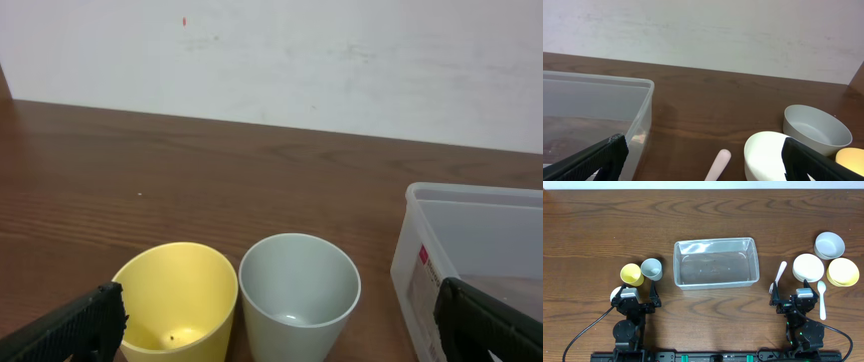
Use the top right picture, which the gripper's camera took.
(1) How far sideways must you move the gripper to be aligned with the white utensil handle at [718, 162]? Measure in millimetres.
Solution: Right: 27 millimetres.
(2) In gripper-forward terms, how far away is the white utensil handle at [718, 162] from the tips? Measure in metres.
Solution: 0.126 metres.
